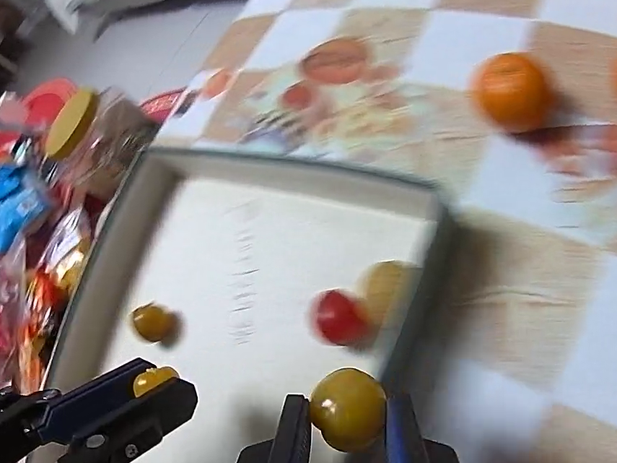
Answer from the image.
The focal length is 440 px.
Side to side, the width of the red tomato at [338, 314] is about 2.0 cm.
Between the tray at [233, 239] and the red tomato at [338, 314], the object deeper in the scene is the tray.
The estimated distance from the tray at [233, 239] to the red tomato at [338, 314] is 9.4 cm.
